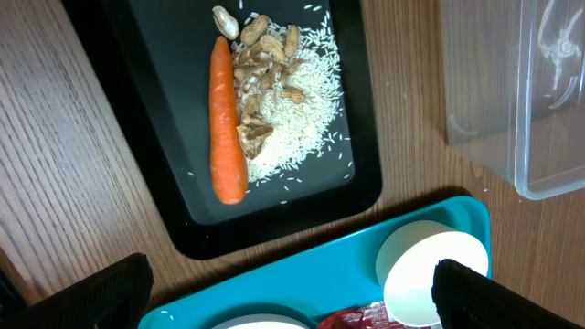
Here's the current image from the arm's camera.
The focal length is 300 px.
Prompt: Measure the gap from the fingertips to the carrot seen at 227,123.
Response: The gap is 6.5 in.

Prompt: Along the approach axis only, how far from the fingertips to the black bin seen at 174,183?
Response: That'd be 6.3 in.

Prompt: Side offset from my fingertips to the black bin seen at 174,183?
Response: That's 4.2 in to the left.

